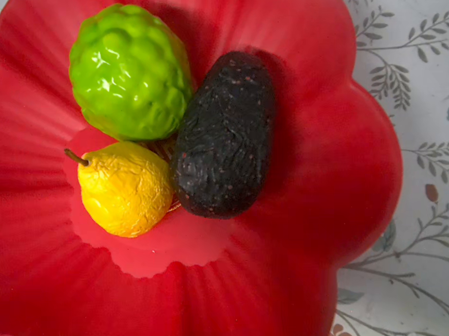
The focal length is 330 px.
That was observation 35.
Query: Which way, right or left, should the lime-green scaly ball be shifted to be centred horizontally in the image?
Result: Right.
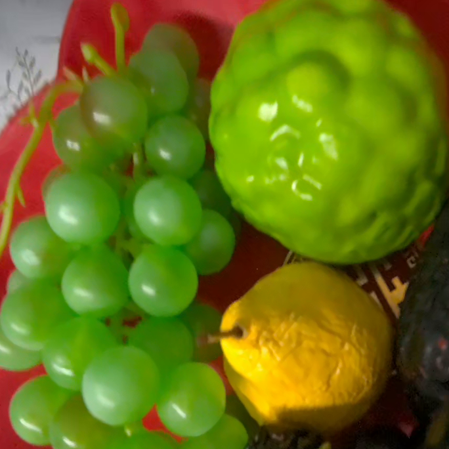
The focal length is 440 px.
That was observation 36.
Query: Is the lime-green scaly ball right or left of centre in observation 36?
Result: Right.
